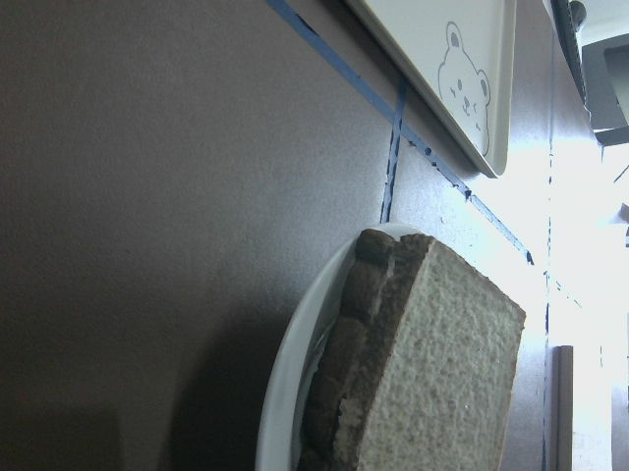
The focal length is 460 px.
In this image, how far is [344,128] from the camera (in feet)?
0.831

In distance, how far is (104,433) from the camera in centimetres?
14.1

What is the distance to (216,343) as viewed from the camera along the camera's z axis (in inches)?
6.92

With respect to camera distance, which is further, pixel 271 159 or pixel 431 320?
pixel 271 159

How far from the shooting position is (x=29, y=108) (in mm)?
130

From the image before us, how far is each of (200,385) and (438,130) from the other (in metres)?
0.267

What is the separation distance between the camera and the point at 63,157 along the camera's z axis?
0.447 ft

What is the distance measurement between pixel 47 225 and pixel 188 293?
0.053 m

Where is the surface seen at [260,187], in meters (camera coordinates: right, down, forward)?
(-0.024, -0.022, 0.200)

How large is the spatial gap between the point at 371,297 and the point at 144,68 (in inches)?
4.54

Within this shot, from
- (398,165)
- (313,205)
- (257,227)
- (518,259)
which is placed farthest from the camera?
(518,259)

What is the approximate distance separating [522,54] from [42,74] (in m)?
0.582

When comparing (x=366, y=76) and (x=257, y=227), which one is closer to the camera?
(x=257, y=227)

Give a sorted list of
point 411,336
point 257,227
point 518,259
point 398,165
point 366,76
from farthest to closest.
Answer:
point 518,259 > point 398,165 > point 366,76 > point 257,227 > point 411,336

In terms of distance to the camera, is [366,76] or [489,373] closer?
[489,373]

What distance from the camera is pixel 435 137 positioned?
349mm

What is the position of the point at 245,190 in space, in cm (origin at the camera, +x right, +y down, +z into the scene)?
(-2.9, -2.0, 19.2)

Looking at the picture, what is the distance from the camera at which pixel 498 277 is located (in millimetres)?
445

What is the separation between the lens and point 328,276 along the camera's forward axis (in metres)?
0.170

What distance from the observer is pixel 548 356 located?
1.915ft

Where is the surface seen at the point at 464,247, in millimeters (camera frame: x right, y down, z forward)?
(124, 8, 381)

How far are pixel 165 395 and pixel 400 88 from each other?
0.791 ft
